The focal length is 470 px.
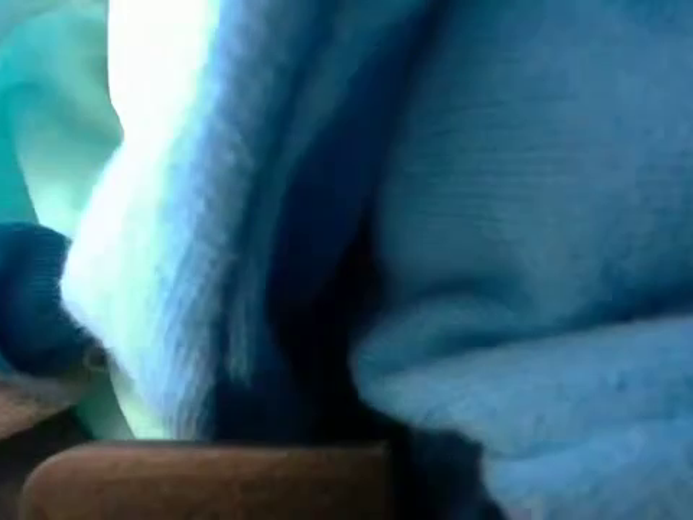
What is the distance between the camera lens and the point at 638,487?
0.115ft

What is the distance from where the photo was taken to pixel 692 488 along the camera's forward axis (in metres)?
0.034

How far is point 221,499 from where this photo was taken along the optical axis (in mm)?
37

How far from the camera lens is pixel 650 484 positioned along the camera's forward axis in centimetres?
3.5
